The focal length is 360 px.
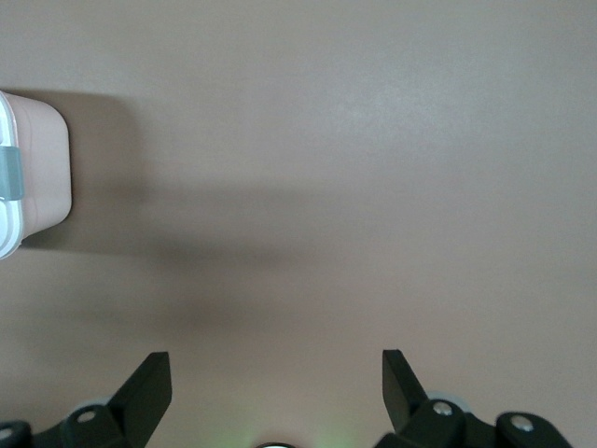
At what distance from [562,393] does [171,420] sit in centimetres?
69.8

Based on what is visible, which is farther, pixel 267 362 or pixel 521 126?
pixel 267 362

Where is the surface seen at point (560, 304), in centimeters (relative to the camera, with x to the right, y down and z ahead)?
(41.4, 12.7, 57.1)

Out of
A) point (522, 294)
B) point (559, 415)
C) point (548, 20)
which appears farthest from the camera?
point (559, 415)

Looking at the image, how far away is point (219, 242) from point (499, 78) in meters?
0.484

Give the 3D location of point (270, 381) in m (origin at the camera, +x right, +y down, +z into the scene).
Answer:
(-0.055, 0.279, 0.645)

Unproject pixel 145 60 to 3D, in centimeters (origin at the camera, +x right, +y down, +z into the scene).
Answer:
(-23.3, -24.8, 53.7)

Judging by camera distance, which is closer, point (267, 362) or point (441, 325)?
point (441, 325)

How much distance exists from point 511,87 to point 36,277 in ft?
2.719

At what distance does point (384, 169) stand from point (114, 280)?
0.492 m

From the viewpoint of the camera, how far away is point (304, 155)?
551 millimetres

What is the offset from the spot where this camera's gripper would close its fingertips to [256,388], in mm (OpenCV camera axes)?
(-70, 235, 487)

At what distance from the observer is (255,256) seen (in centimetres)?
59.4

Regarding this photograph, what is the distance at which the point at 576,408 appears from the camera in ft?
1.996

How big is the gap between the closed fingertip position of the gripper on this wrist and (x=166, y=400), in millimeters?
50

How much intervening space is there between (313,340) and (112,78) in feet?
1.730

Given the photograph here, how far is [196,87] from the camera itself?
1.772ft

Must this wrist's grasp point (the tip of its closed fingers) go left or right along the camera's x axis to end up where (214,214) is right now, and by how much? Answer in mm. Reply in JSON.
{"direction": "left", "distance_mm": 129}

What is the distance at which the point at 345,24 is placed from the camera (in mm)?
506

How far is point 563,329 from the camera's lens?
580 mm

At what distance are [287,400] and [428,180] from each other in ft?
1.492

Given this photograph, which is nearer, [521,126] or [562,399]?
[521,126]

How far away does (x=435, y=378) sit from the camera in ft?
2.026

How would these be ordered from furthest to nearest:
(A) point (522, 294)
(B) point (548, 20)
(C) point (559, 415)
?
(C) point (559, 415) → (A) point (522, 294) → (B) point (548, 20)

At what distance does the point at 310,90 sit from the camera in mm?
529

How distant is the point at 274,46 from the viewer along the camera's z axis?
520 mm

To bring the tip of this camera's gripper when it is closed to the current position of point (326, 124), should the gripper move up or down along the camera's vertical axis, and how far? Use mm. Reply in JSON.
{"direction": "up", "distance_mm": 210}
